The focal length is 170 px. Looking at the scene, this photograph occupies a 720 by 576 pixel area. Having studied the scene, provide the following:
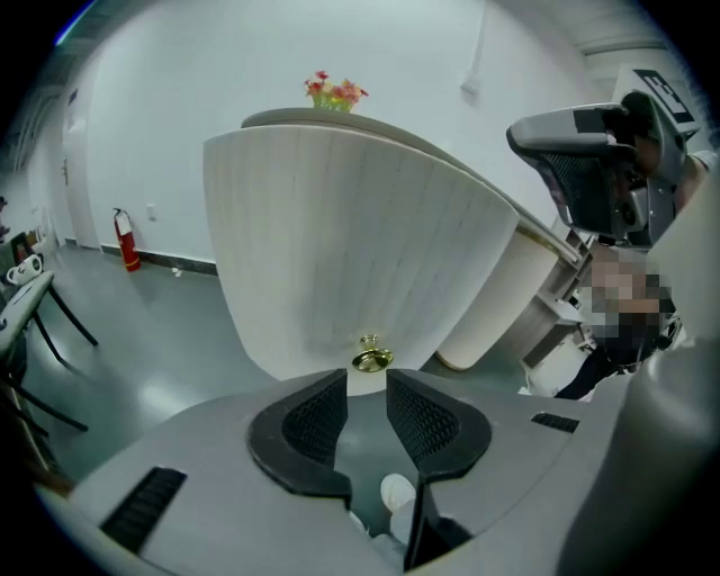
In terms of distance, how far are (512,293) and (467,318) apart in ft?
0.728

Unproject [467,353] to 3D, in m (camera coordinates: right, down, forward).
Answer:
(0.505, 0.320, 0.727)

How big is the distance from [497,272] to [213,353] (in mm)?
1252

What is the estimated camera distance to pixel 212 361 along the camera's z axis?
0.547 metres

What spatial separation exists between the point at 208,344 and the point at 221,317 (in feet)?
0.532

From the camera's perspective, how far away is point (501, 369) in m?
0.871

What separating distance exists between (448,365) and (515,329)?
2.765ft

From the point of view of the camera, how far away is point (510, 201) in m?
0.270

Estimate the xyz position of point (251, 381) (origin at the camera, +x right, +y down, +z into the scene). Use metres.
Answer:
(-0.445, 0.371, 0.552)

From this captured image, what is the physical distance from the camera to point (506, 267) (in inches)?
21.51

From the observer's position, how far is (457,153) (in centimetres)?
61.8

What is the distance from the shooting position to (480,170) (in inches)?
25.72

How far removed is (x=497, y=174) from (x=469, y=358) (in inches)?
38.16

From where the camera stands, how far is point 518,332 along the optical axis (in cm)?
108.3

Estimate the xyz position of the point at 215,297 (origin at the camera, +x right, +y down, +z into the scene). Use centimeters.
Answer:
(-84.4, 5.2, 78.7)

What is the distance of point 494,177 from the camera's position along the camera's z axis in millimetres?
666

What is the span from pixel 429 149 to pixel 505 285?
2.087ft

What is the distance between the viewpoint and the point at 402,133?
16.5 centimetres
